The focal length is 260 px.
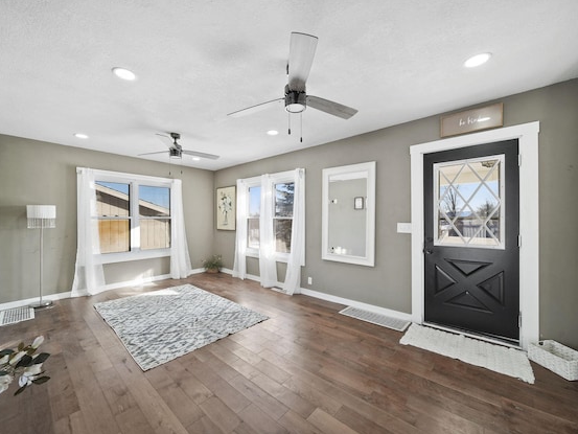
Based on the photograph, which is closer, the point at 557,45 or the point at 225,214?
the point at 557,45

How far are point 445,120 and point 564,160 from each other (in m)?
1.10

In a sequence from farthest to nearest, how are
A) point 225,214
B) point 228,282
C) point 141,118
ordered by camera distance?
point 225,214 > point 228,282 > point 141,118

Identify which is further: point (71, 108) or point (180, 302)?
point (180, 302)

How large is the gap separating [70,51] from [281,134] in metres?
2.47

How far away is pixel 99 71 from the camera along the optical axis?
2.12 metres

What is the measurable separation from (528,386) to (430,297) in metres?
1.16

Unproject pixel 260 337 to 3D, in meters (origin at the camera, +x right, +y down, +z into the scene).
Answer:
(-0.33, 1.35, 2.86)

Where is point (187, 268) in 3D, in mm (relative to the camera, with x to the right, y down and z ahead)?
(-2277, 1142, 5590)

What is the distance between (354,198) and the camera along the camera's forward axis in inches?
155

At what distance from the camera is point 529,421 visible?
5.88ft

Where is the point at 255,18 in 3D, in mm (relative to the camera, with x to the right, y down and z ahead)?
(-218, -1259, 1621)

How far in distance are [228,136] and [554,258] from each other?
4003 mm

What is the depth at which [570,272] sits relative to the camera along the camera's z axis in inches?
98.0

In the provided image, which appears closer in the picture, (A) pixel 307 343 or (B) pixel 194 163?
(A) pixel 307 343

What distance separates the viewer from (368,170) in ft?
12.3

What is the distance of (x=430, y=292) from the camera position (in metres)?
3.23

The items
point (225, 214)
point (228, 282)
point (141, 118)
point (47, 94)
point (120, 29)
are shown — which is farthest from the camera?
point (225, 214)

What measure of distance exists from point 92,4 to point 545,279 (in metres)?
4.24

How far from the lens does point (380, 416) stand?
1.78 meters

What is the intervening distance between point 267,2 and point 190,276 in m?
5.26

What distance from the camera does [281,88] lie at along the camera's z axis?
8.12 feet

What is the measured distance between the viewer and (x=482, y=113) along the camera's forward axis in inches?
112
